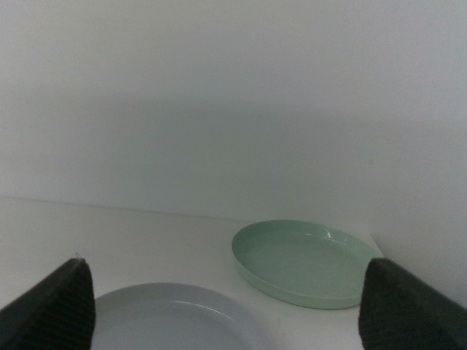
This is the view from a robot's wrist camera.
<question>how much to nudge the hand left or right for the grey bowl at (x=175, y=316)
Give it in cm.</question>
<answer>left by 3.6</answer>
<question>Robot self-check: advance 10 cm in gripper direction; still short of the grey bowl at (x=175, y=316)? Yes or no?</question>
<answer>yes</answer>
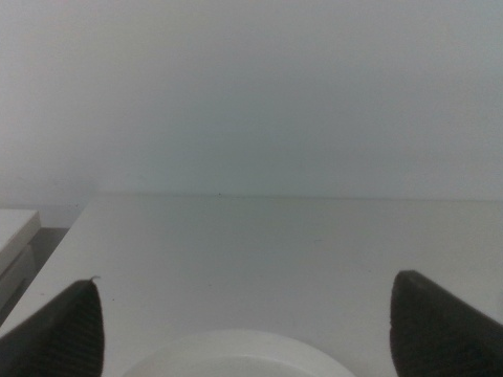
<question>how much to nudge the hand left or right for the white bowl at (x=232, y=355)
Give it in cm.</question>
<answer>left by 0.3</answer>
<question>Robot self-check: advance 30 cm in gripper direction; still short of the white bowl at (x=232, y=355)? Yes or no?</question>
<answer>no</answer>
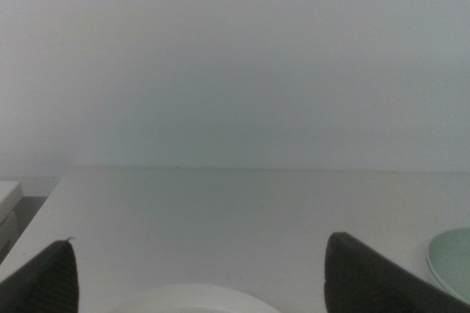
<question>how much to nudge the hand left or right for the mint bowl at (x=454, y=264)
Give it in cm.</question>
<answer>right by 27.6</answer>
<question>Robot self-check: advance 70 cm in gripper direction; still short of the mint bowl at (x=454, y=264)? Yes or no?</question>
<answer>no</answer>
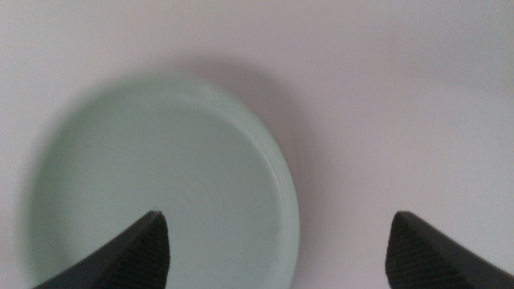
<question>how much to nudge the hand left or right for the mint bowl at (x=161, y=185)
Give it in cm.</question>
<answer>left by 7.4</answer>
<question>Robot self-check: advance 20 cm in gripper direction; still short of the mint bowl? Yes or no?</question>
<answer>no</answer>
